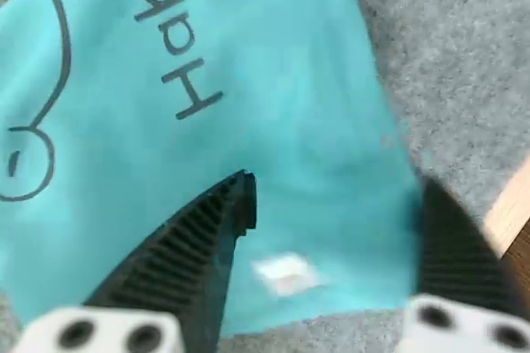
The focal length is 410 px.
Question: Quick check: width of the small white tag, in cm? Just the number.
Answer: 2.1

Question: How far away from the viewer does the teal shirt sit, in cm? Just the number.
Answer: 14.3

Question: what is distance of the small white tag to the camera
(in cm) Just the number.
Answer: 15.7

